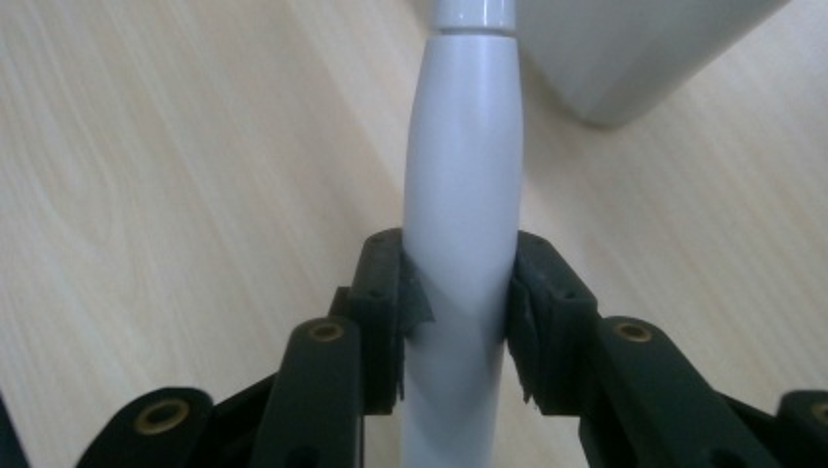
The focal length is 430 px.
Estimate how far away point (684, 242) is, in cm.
19.9
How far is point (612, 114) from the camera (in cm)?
19.2
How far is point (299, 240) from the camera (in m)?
0.195
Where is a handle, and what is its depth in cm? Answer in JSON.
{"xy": [459, 242], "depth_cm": 8.4}
